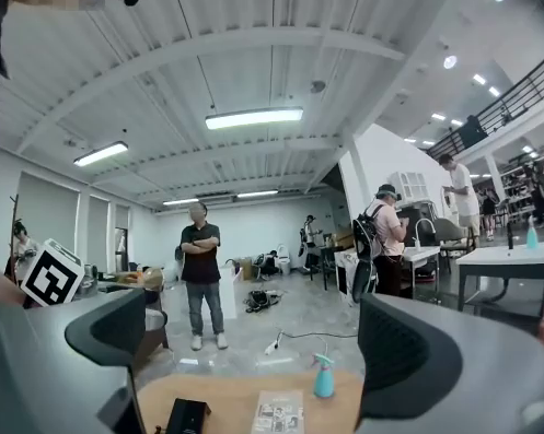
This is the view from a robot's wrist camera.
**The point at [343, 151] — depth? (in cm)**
302.5 centimeters

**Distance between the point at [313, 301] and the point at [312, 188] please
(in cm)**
394.8 centimeters

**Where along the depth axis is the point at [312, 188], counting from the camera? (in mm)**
5720 millimeters

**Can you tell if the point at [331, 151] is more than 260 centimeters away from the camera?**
yes

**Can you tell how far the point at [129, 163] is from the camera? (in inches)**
98.8 inches

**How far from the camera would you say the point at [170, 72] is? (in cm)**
115.5 centimeters

